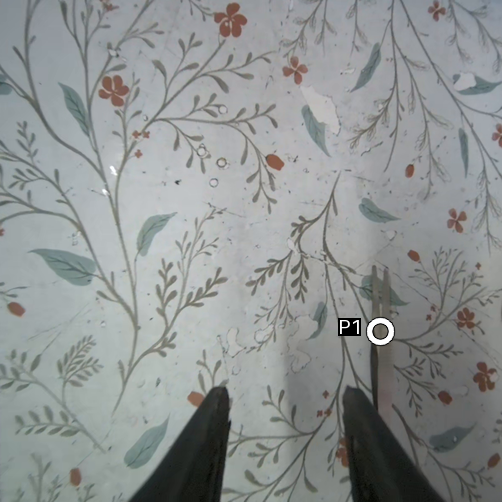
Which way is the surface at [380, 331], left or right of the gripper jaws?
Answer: right
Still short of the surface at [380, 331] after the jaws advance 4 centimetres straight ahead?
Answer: yes
